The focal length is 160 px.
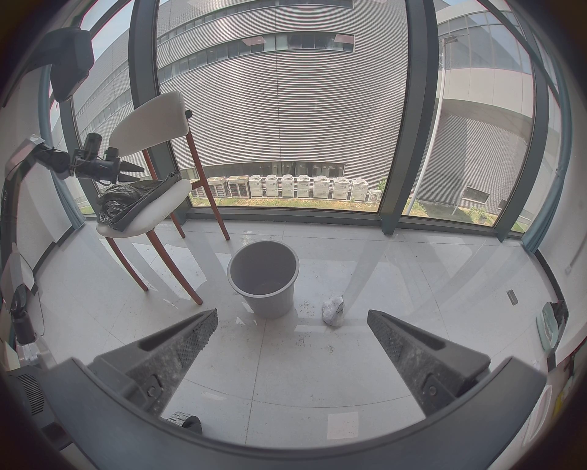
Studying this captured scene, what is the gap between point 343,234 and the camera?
3.072 feet

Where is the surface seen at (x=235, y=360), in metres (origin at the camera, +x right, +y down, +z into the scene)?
(-0.198, 0.434, 0.445)

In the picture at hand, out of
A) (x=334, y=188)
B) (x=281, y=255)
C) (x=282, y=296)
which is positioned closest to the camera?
(x=282, y=296)

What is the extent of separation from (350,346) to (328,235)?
60.6 centimetres

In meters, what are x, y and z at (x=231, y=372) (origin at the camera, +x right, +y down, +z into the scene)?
(-0.206, 0.462, 0.412)

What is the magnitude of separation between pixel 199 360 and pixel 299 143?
1092 mm

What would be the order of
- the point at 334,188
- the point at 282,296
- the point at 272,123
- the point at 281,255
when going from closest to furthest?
the point at 282,296 → the point at 281,255 → the point at 272,123 → the point at 334,188

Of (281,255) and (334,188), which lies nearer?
(281,255)

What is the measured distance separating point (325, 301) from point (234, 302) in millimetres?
383

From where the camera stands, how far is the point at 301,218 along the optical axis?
3.329 ft

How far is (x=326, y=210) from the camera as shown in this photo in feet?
3.43

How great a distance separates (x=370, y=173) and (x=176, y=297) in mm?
1238

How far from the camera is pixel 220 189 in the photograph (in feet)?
3.38

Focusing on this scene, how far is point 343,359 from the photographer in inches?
17.57

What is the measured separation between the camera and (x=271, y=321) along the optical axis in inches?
22.15

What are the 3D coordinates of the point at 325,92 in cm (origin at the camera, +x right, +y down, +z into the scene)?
(16.2, -70.3, 60.6)

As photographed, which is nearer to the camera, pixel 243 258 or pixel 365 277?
pixel 243 258

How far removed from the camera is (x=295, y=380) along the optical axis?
40.2 cm

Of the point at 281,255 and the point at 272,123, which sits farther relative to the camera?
the point at 272,123

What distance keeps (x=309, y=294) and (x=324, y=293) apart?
0.221ft

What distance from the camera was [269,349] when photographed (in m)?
0.48

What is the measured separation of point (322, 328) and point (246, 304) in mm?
320

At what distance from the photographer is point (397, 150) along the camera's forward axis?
0.72 meters
